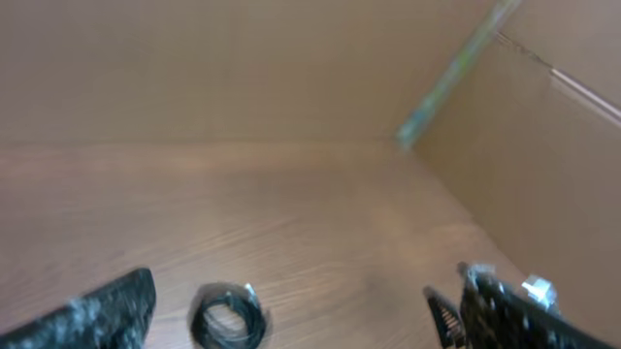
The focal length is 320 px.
depth reading for the surface at [312, 281] (meters)	0.600
foreground pick, the surface at [124, 332] vs the surface at [224, 79]	surface at [124, 332]
the surface at [488, 322] z distance from camera (meters)	0.081
the surface at [546, 329] compared to the surface at [524, 126], nearer	surface at [546, 329]
